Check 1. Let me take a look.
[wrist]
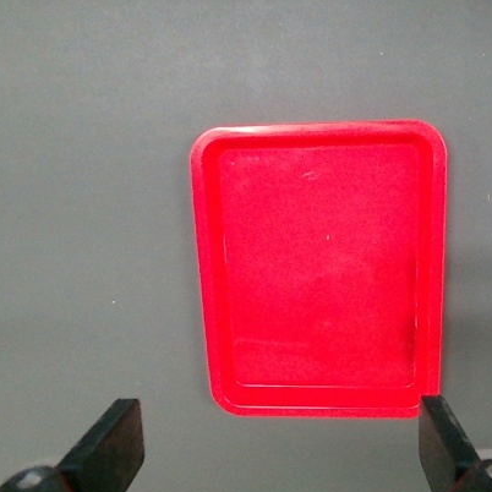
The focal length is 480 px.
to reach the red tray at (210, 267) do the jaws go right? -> No.
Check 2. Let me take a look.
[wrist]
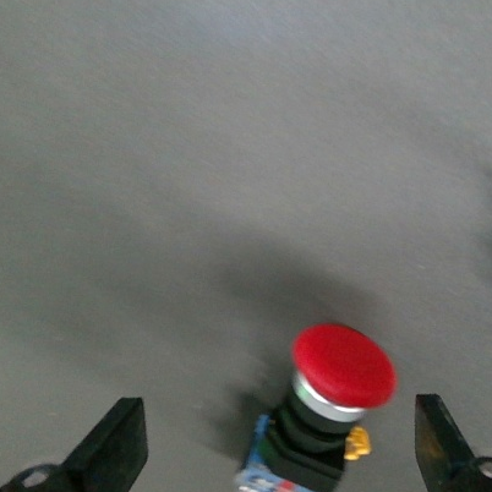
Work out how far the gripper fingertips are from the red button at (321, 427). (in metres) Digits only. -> 0.015
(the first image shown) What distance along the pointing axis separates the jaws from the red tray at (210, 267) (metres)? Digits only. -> 0.368
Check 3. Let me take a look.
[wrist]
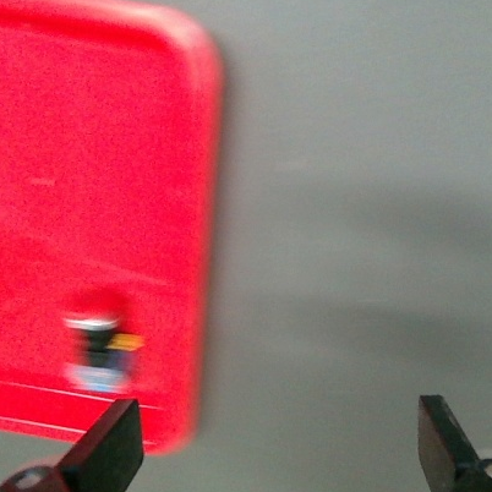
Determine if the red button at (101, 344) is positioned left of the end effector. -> Yes.
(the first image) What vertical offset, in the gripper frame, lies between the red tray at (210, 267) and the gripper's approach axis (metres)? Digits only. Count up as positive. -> 0.009
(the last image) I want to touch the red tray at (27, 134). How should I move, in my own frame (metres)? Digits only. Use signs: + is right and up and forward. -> [-0.187, 0.127, 0.172]
